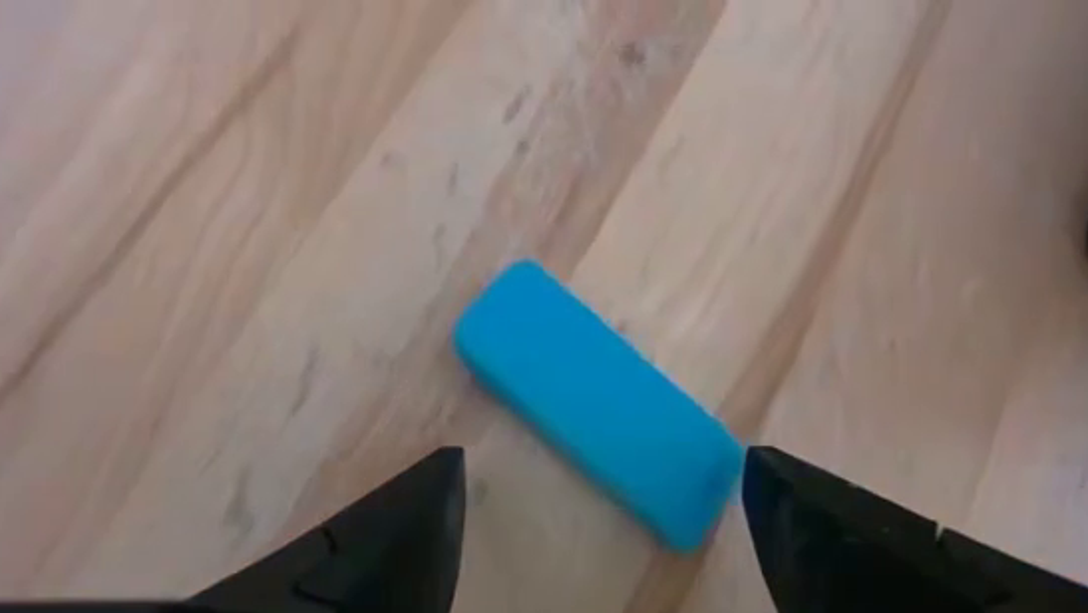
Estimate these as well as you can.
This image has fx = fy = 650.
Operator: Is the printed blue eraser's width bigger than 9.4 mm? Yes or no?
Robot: Yes
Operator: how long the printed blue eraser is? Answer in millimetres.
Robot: 56
